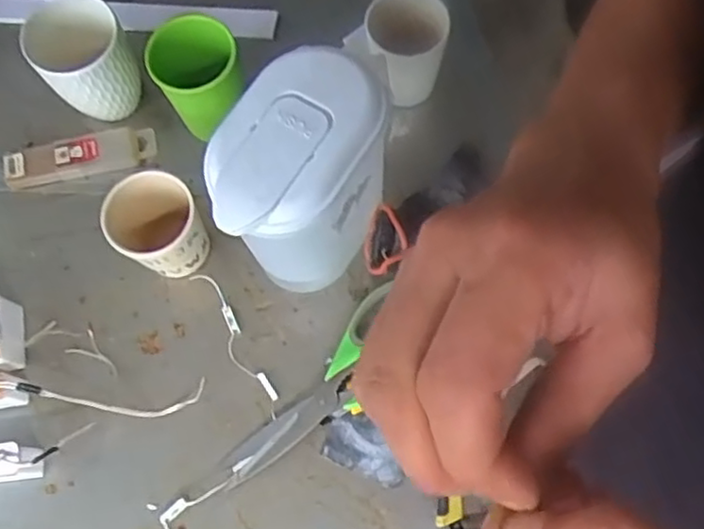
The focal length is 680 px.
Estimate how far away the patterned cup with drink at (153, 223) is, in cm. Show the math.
Edges: (100, 227), (205, 227)
Physical size: about 9.0 cm
Size in the image = 205 - 100 = 105 px
Depth = focal length * physical size / size in the image = 680 * 9.0 / 105 = 58.3 cm
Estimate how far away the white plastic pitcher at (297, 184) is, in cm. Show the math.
Edges: (303, 46), (303, 292)
Physical size: about 19.0 cm
Size in the image = 292 - 46 = 246 px
Depth = focal length * physical size / size in the image = 680 * 19.0 / 246 = 52.5 cm
